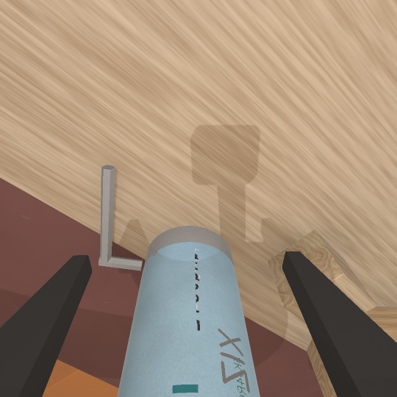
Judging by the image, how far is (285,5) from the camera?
104mm

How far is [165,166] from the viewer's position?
0.137m

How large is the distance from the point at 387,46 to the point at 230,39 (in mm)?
66

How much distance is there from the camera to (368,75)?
118mm

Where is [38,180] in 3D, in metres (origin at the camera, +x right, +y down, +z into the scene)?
(-0.086, -0.010, 0.139)

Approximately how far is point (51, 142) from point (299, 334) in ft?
0.746

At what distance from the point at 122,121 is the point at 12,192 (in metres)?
0.077

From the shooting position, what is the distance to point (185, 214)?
15.3 cm

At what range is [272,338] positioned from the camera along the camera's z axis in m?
0.220

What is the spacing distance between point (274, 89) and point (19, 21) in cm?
10.9

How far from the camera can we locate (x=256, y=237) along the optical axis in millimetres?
163

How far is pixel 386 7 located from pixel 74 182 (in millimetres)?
160

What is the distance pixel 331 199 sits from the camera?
15.1 cm

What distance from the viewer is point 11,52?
108mm

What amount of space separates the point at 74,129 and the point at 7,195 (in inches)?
2.32

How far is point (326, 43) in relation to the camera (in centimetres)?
11.1

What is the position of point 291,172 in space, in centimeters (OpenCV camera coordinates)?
(5.0, -1.3, 14.1)

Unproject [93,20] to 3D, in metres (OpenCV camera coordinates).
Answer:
(-0.042, -0.071, 0.104)
